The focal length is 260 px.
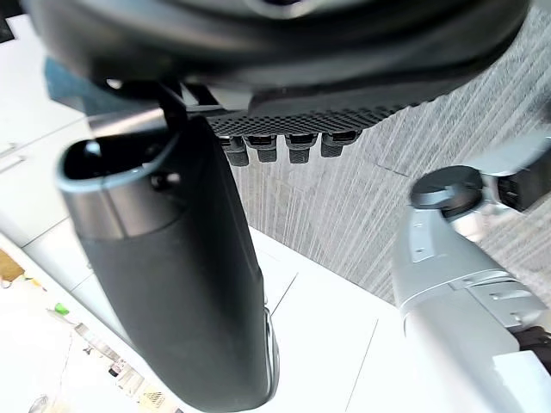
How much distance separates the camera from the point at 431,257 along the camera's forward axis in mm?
289

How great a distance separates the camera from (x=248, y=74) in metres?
0.051

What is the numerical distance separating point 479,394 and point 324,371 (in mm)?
958

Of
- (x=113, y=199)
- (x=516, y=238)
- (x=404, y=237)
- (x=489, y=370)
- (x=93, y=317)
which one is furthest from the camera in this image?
(x=93, y=317)

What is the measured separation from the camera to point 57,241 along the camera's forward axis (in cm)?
127.8

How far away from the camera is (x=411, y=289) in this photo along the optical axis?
0.277 metres

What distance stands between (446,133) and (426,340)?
1.937ft

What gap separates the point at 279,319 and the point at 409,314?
0.948 metres

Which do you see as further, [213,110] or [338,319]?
[338,319]

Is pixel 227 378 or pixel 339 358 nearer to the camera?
pixel 227 378

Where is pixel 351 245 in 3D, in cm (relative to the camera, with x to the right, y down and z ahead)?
(30.2, 14.4, 109.1)

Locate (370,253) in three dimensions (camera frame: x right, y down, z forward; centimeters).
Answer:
(37.2, 17.2, 106.3)

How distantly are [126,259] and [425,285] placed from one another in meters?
0.291

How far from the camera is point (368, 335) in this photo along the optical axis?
1109mm

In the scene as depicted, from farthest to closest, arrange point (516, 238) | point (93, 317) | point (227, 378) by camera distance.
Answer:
point (93, 317), point (516, 238), point (227, 378)

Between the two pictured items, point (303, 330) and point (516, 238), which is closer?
point (516, 238)

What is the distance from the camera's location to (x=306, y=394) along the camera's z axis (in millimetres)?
964

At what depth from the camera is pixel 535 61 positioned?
19.14 inches

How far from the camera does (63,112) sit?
1.122 meters

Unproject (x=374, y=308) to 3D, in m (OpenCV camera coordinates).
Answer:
(0.429, 0.443, 1.185)

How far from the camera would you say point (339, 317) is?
3.766 ft

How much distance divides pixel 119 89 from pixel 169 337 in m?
0.054

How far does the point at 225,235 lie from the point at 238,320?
2.3cm
